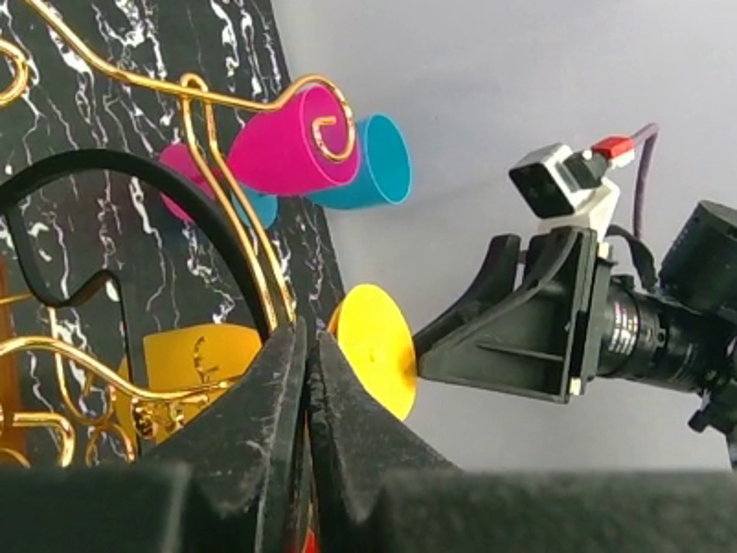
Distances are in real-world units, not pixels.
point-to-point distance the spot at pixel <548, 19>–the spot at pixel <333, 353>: 0.703 m.
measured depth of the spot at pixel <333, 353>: 0.125 m.
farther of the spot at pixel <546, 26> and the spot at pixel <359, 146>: The spot at pixel <546, 26>.
